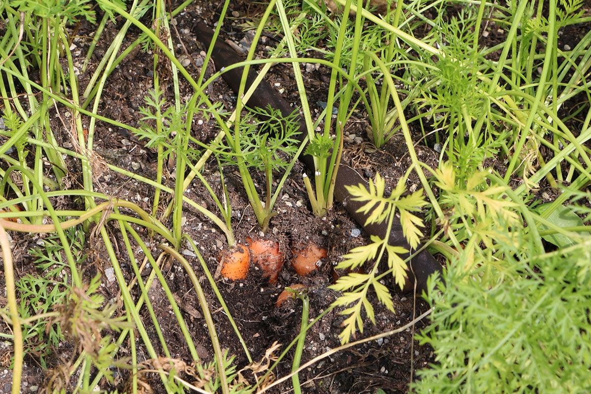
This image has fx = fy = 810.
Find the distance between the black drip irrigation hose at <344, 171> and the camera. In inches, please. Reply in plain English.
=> From the viewpoint of this photo, the black drip irrigation hose at <344, 171> is 26.5 inches away.
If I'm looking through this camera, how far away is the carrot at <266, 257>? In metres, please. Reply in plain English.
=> The carrot at <266, 257> appears at a camera distance of 0.662 metres.
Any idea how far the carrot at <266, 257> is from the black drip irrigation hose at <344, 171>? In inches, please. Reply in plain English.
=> As the crow flies, the carrot at <266, 257> to the black drip irrigation hose at <344, 171> is 3.8 inches.
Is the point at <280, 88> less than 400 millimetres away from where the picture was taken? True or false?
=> false
